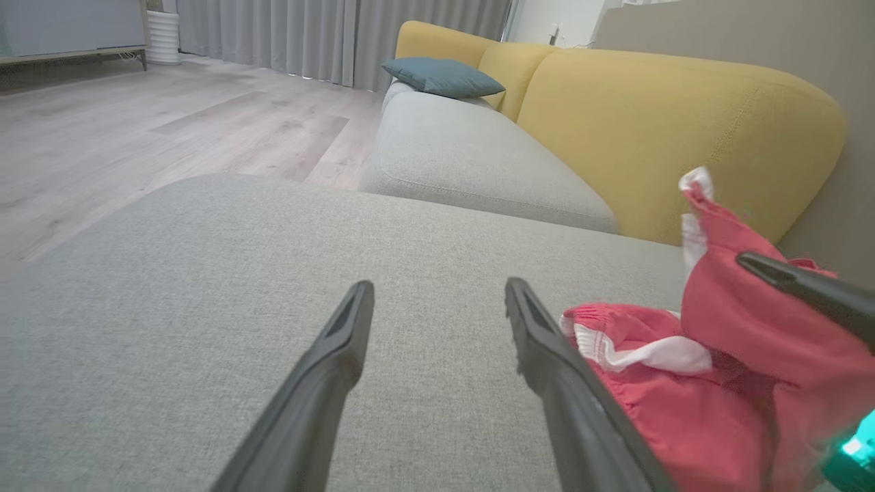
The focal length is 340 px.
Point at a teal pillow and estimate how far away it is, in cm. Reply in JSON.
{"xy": [445, 77], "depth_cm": 156.6}
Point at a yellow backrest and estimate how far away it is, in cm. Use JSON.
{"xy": [642, 117], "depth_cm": 75.8}
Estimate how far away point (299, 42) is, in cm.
312.1
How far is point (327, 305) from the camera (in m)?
0.252
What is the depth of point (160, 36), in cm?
235.9
